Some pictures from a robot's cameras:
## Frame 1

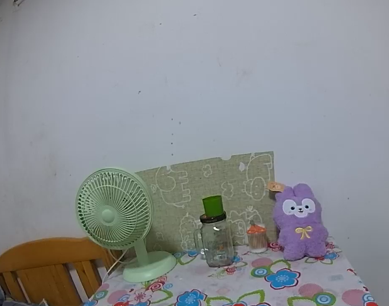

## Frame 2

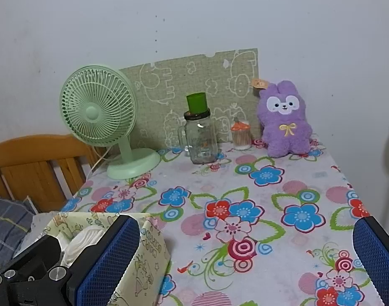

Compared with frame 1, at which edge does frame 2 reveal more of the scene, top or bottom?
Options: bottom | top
bottom

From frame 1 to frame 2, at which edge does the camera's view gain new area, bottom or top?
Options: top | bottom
bottom

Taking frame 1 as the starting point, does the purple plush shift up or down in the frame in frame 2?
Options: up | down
up

